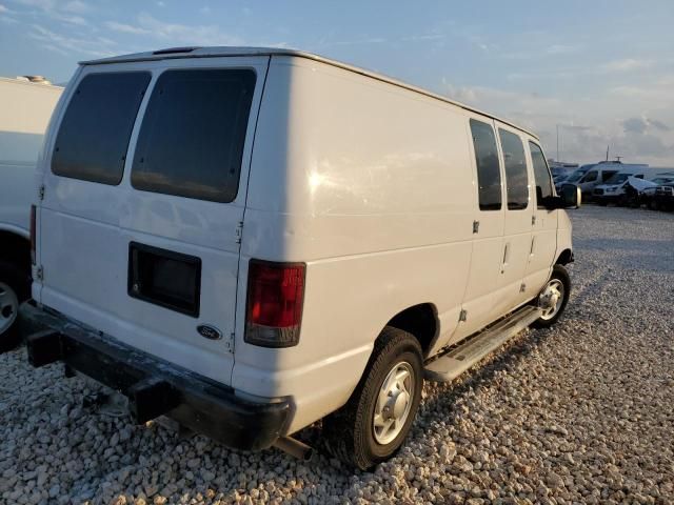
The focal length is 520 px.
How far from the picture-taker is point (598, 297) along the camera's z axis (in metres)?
7.91

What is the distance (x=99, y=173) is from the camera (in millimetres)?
2859

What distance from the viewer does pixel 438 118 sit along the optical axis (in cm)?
324

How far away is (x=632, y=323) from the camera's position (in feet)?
21.9

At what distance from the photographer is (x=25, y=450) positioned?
300cm

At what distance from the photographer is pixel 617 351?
5574 mm

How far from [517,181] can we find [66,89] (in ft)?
11.2

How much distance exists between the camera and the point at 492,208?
3.83 m

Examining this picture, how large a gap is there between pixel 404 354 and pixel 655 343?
4.34 m

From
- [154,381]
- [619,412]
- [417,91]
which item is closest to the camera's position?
[154,381]

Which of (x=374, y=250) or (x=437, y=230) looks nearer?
(x=374, y=250)

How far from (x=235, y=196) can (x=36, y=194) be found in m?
1.71

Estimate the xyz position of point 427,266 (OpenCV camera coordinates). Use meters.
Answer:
(0.54, 0.08, 3.10)

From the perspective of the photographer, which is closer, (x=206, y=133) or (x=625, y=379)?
(x=206, y=133)

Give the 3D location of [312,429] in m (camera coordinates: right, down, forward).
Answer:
(-0.16, 1.16, 3.40)

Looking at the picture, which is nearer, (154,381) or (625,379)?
(154,381)

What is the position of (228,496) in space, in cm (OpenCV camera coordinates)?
(-58, 130, 276)

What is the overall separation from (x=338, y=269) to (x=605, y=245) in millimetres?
13522

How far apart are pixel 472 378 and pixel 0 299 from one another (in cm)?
410

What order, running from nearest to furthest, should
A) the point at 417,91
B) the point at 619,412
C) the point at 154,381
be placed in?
the point at 154,381 → the point at 417,91 → the point at 619,412

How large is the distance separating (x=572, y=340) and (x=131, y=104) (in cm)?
514

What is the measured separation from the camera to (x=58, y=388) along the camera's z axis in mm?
3713

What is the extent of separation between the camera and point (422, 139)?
3049 mm
